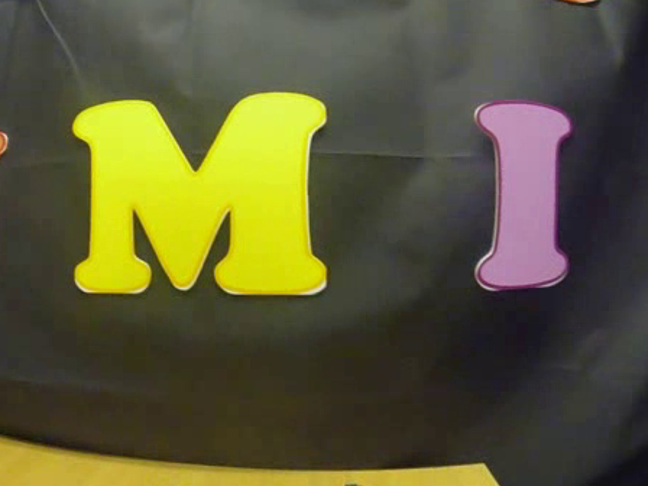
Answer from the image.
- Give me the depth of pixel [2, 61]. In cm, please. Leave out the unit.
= 56.6
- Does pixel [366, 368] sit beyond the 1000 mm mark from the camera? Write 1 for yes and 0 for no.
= 0
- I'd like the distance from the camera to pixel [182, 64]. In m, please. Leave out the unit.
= 0.607
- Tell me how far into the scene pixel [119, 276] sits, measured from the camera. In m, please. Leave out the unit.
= 0.610
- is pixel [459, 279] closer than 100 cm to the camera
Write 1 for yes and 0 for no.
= 1
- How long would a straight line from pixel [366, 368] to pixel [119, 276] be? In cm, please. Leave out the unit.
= 38.8
